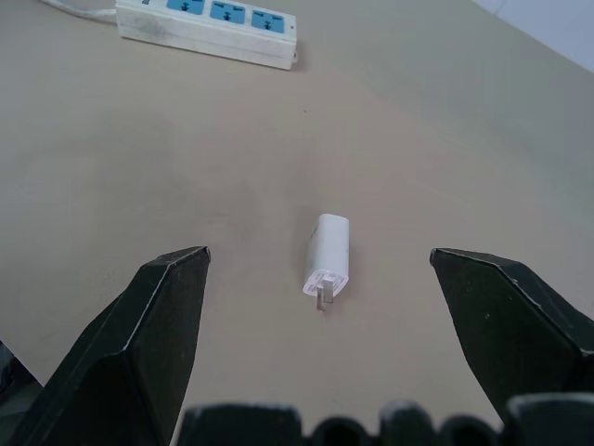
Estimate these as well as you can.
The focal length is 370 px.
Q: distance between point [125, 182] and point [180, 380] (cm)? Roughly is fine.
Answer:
23 cm
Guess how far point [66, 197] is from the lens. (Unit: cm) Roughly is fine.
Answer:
25 cm
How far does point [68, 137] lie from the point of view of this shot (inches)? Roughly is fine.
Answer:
11 in
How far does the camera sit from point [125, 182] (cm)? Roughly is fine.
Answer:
27 cm
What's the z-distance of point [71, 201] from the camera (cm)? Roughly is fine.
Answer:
25 cm
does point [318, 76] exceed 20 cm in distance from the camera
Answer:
Yep
